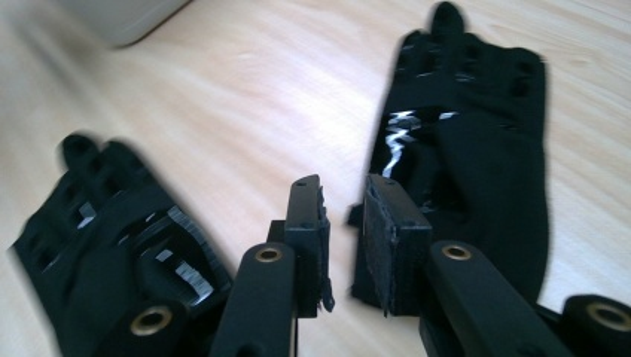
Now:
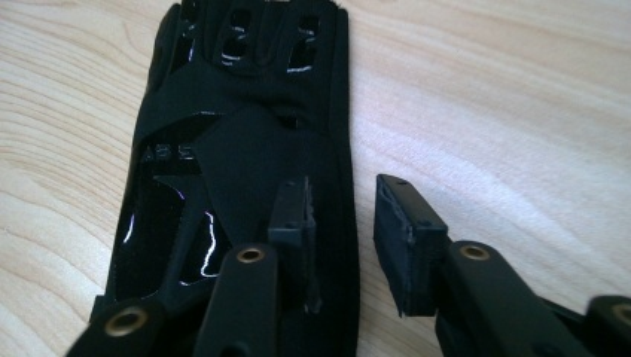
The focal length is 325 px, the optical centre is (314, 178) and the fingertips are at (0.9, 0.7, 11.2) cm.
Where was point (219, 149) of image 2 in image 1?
[453, 133]
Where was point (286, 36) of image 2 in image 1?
[507, 72]
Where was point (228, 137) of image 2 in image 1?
[461, 127]
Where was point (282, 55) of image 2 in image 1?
[504, 84]
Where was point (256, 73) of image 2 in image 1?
[485, 91]
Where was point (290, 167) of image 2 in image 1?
[508, 157]
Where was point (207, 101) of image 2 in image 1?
[447, 100]
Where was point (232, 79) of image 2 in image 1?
[467, 91]
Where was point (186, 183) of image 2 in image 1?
[422, 149]
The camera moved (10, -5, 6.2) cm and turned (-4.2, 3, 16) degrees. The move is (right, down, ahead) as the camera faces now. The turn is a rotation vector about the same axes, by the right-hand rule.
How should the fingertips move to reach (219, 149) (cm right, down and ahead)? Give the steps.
In image 1: (453, 133)
Lens distortion: small
Without the rotation = (453, 133) rotated by (4.2, -3, -16) degrees = (415, 75)
Shift in x = 415 − 219 = 196 px
Pixels from centre = 415 − 314 = 101 px
Depth = (focal length × move right − pixels from centre × move ahead) ÷ shift = (325 × 10 − 101 × 6.2) ÷ 196 = (3250 − 626.2) ÷ 196 = 2623.8 ÷ 196 = 13.4 cm
Right of the camera = (x − centre x) × depth ÷ focal length = (219 − 314) × 13.4 ÷ 325 = -3.9 cm
Down from the camera = (y − centre y) × depth ÷ focal length = (149 − 178) × 13.4 ÷ 325 = -1.2 cm
From the fingertips = (right, down, depth) − fingertips = (-3.9, -1.2, 13.4) − (0.9, 0.7, 11.2) = (-4.8, -1.9, 2.2) cm
Would closing now pinch that exact spot? no
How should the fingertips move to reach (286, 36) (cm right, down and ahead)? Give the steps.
In image 1: (507, 72)
Lens distortion: small
Without the rotation = (507, 72) rotated by (4.2, -3, -16) degrees = (451, 1)
Shift in x = 451 − 286 = 165 px
Pixels from centre = 451 − 314 = 137 px
Depth = (focal length × move right − pixels from centre × move ahead) ÷ shift = (325 × 10 − 137 × 6.2) ÷ 165 = (3250 − 849.4) ÷ 165 = 2400.6 ÷ 165 = 14.5 cm
Right of the camera = (x − centre x) × depth ÷ focal length = (286 − 314) × 14.5 ÷ 325 = -1.2 cm
Down from the camera = (y − centre y) × depth ÷ focal length = (36 − 178) × 14.5 ÷ 325 = -6.3 cm
From the fingertips = (right, down, depth) − fingertips = (-1.2, -6.3, 14.5) − (0.9, 0.7, 11.2) = (-2.1, -7.0, 3.3) cm
Would closing now pinch that exact spot? no
